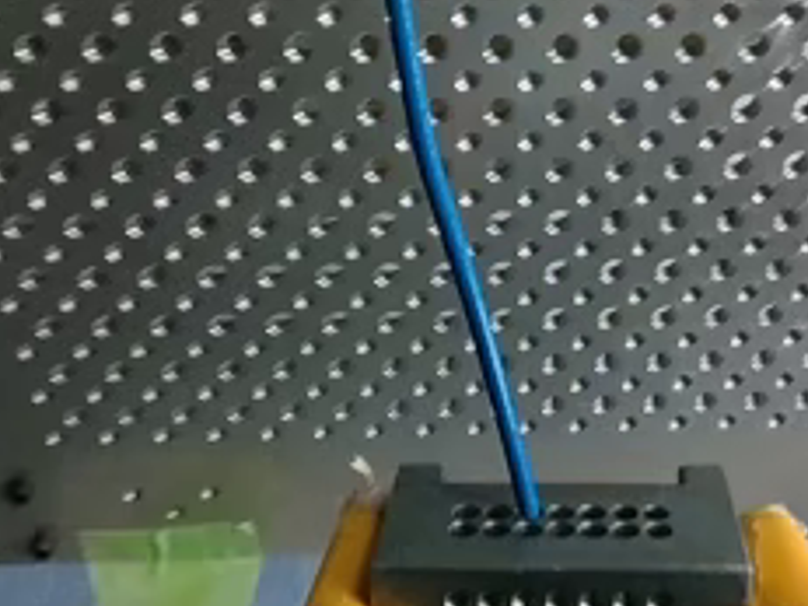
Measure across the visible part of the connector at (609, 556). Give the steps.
True size ≈ 4.1 cm
Endpoints: (372, 556), (743, 556)
Size in pixels = 743 − 372 = 371 px
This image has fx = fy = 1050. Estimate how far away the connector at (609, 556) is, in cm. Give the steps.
Distance = focal length × true size ÷ size in pixels = 1050 × 4.1 ÷ 371 = 11.6 cm
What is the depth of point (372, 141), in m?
0.342
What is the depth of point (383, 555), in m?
0.115
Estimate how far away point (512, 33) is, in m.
0.324
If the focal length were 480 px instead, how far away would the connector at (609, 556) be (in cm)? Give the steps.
Distance = focal length × true size ÷ size in pixels = 480 × 4.1 ÷ 371 = 5.3 cm
